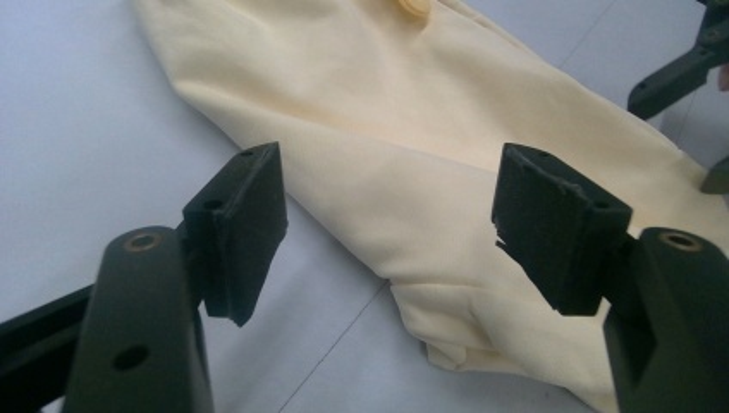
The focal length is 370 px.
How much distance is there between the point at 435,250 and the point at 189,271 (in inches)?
3.57

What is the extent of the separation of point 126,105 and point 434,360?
174mm

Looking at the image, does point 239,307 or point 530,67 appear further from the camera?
point 530,67

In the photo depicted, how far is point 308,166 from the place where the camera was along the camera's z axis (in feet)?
0.49

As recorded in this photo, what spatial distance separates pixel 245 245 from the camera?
0.264ft

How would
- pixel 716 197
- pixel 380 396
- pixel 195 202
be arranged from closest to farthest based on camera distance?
pixel 195 202
pixel 380 396
pixel 716 197

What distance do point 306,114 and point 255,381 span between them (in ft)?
0.36

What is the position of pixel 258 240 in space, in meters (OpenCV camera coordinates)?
(-0.025, 0.008, 0.089)

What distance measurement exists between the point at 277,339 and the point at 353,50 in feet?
0.45

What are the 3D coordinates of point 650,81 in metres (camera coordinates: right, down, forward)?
(0.141, -0.062, 0.182)

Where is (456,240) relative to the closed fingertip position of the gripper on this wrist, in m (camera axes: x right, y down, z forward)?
(0.028, 0.017, 0.027)

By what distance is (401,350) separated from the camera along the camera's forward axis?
0.14 meters

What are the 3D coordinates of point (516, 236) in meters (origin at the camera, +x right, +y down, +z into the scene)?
(0.039, 0.008, 0.097)

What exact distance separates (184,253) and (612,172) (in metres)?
0.19

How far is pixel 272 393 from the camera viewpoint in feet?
0.42

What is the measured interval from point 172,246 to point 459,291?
0.10 meters

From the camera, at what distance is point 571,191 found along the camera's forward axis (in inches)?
3.05

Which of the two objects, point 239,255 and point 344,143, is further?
point 344,143

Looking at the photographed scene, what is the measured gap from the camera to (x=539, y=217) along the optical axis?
8.8 centimetres

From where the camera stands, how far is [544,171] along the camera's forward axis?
8.7 cm

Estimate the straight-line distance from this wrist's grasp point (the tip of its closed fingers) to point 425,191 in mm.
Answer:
38

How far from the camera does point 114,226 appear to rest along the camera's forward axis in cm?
14.2

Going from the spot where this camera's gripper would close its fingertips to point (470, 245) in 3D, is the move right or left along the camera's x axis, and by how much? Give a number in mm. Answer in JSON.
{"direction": "right", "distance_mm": 33}

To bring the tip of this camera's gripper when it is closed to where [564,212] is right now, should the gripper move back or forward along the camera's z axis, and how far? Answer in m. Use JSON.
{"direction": "back", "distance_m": 0.029}

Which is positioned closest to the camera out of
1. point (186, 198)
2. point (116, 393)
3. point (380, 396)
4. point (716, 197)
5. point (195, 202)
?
point (116, 393)

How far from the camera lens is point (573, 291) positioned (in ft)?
0.26

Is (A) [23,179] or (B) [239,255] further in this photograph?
(A) [23,179]
